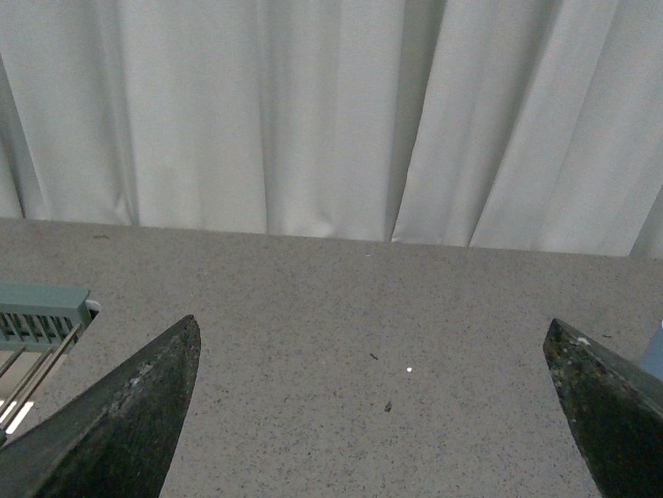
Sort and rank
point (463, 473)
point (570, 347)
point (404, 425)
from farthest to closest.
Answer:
point (404, 425) > point (463, 473) > point (570, 347)

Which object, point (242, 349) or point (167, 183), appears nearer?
point (242, 349)

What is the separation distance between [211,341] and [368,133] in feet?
1.095

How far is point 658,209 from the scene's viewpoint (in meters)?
0.631

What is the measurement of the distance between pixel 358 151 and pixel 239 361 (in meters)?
0.319

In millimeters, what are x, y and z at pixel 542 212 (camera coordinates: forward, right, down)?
(611, 315, -64)

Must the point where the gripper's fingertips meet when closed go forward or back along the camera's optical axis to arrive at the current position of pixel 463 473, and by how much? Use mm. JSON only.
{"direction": "forward", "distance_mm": 253}

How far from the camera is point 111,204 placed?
2.104 feet

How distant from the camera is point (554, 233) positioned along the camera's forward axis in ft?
2.132

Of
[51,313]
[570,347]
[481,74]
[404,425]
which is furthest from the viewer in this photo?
[481,74]

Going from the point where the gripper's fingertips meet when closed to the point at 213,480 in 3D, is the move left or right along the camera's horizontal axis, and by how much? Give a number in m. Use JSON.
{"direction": "left", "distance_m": 0.106}

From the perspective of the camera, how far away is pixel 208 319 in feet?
1.615

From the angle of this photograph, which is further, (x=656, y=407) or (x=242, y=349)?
(x=242, y=349)

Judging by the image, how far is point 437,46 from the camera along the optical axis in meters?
0.492

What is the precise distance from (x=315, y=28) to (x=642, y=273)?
0.592 metres

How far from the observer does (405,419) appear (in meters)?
0.396

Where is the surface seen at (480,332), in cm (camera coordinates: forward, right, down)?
(50.1, 18.2, 9.4)

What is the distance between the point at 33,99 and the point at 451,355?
62.4 centimetres

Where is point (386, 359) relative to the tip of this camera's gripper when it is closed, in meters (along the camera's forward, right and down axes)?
(0.354, 0.052, 0.096)

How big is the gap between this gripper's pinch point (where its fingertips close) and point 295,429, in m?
0.316

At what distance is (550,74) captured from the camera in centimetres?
50.4

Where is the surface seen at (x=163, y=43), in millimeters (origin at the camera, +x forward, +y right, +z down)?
(504, -206, -260)

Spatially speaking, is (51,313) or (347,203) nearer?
(51,313)

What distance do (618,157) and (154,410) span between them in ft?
2.244

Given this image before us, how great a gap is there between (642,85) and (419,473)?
54.5 cm

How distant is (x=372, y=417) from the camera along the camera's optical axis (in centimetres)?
39.4

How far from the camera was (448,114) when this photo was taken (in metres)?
0.540
